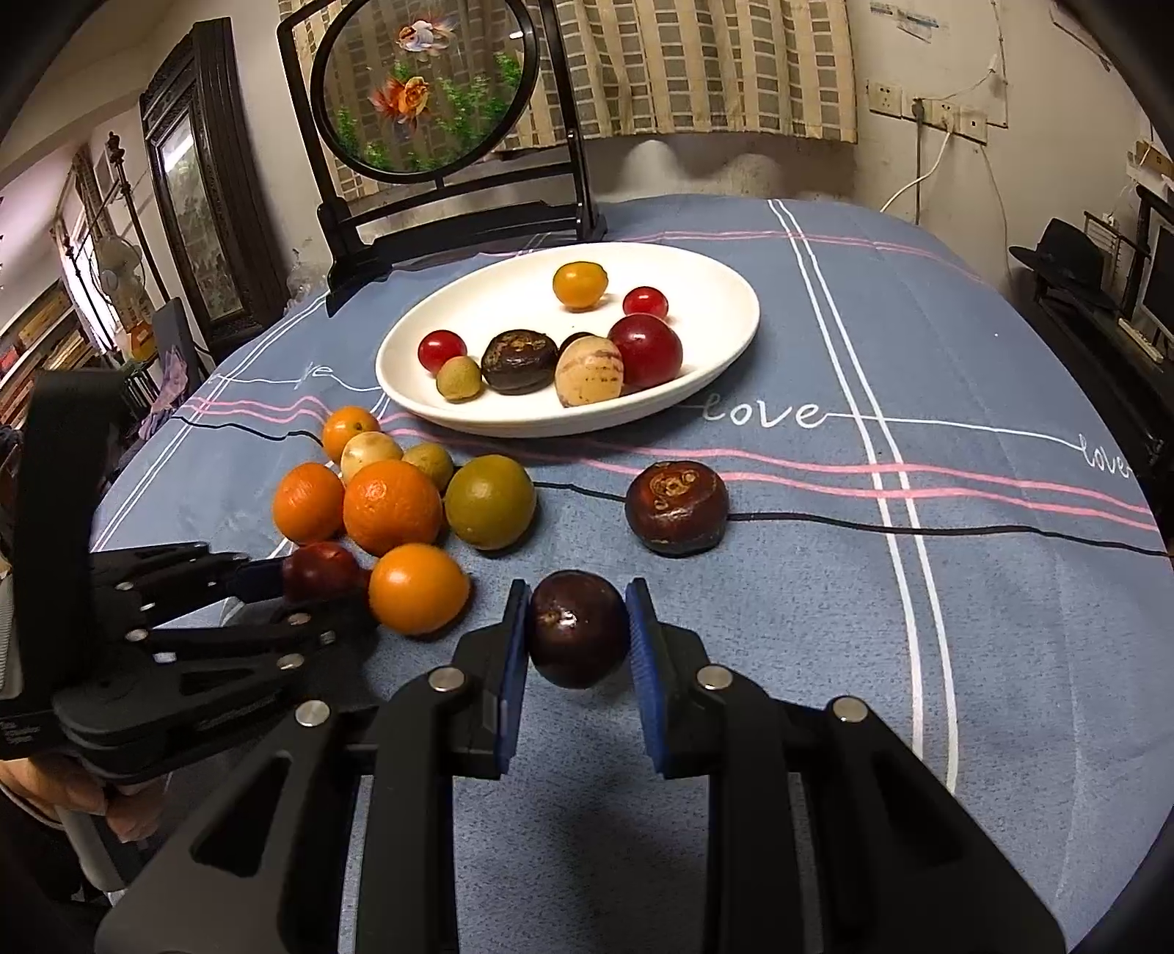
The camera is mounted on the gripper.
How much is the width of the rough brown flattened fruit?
1.6 inches
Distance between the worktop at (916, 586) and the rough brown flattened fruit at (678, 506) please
4.0 inches
